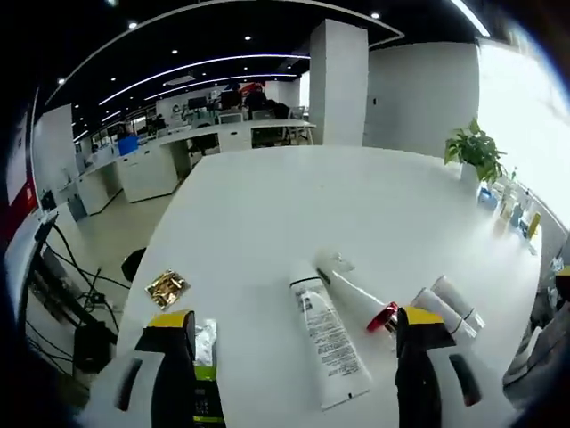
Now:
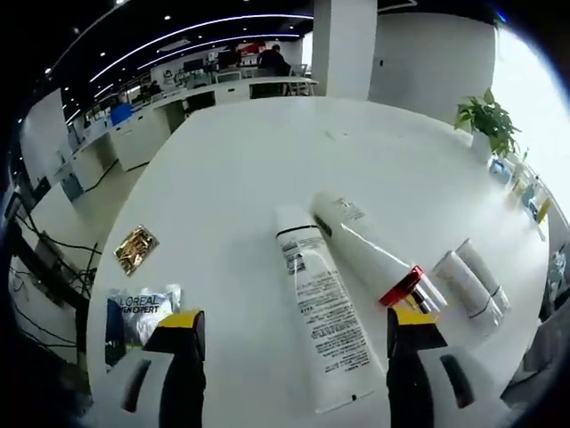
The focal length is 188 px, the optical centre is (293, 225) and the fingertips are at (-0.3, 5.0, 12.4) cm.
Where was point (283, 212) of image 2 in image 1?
[294, 267]
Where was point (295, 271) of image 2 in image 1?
[304, 309]
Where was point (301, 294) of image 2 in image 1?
[310, 324]
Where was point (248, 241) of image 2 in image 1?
[266, 288]
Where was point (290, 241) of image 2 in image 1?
[301, 289]
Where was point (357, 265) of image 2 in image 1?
[348, 304]
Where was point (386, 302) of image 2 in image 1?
[370, 328]
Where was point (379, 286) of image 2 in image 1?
[364, 318]
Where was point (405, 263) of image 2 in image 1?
[381, 302]
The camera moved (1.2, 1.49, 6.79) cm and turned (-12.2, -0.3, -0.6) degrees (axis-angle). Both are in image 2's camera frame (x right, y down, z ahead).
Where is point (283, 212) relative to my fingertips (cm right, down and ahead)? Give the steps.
Same point in image 1: (294, 267)
Lens distortion: small
Corrected for the turn = (294, 267) rotated by (12.2, 0.3, 0.6) degrees = (295, 226)
Shift in y = 226 − 212 = 14 px
Pixels from centre = 226 − 225 = 1 px
Depth = (focal length × move down − pixels from centre × move ahead) / shift = (188 × 1.49 − 1 × 6.79) / 14 = (280.12 − 6.79) / 14 = 273.33 / 14 = 19.5 cm
Right of the camera = (x − centre x) × depth / focal length = (283 − 293) × 19.5 / 188 = -1.0 cm
Down from the camera = (y − centre y) × depth / focal length = (212 − 225) × 19.5 / 188 = -1.3 cm
Offset = (right, down, depth) − fingertips = (-1.0, -1.3, 19.5) − (-0.3, 5.0, 12.4) = (-0.7, -6.3, 7.1) cm
Between the fingers? no
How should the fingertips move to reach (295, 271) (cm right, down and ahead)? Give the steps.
Same point in image 1: (304, 309)
Lens distortion: small
Corrected for the turn = (304, 309) rotated by (12.2, 0.3, 0.6) degrees = (304, 265)
Shift in x = 304 − 295 = 9 px, too small to triangulate
Estimated depth ≈ 14.6 cm
Right of the camera = (x − centre x) × depth / focal length = (295 − 293) × 14.6 / 188 = 0.2 cm
Down from the camera = (y − centre y) × depth / focal length = (271 − 225) × 14.6 / 188 = 3.6 cm
Offset = (right, down, depth) − fingertips = (0.2, 3.6, 14.6) − (-0.3, 5.0, 12.4) = (0.5, -1.4, 2.2) cm
Between the fingers? no
